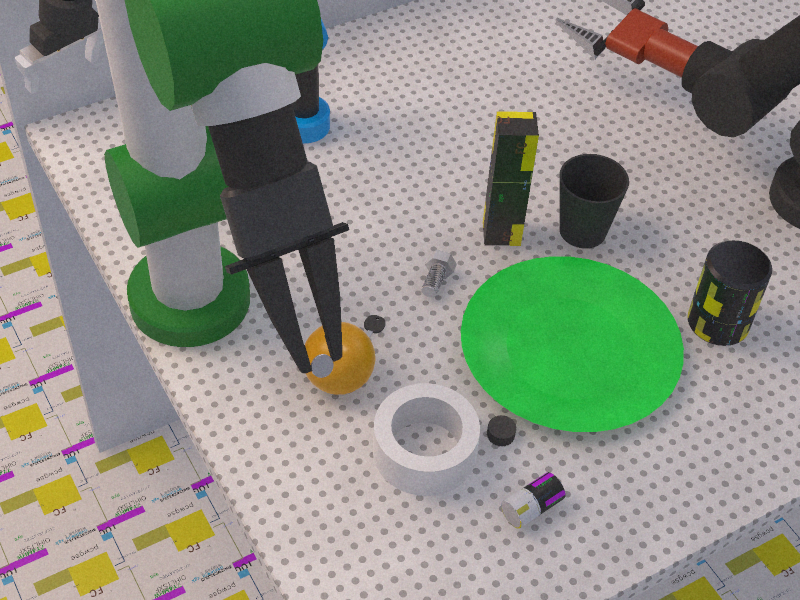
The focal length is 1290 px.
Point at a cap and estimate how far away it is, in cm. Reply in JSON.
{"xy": [501, 430], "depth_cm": 140.1}
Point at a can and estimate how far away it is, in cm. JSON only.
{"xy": [729, 292], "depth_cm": 143.4}
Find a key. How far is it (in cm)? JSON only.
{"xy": [374, 324], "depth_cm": 150.4}
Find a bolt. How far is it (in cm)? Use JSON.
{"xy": [437, 271], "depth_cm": 153.2}
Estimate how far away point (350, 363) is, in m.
1.390
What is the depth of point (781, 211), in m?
1.637
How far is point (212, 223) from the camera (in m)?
1.384
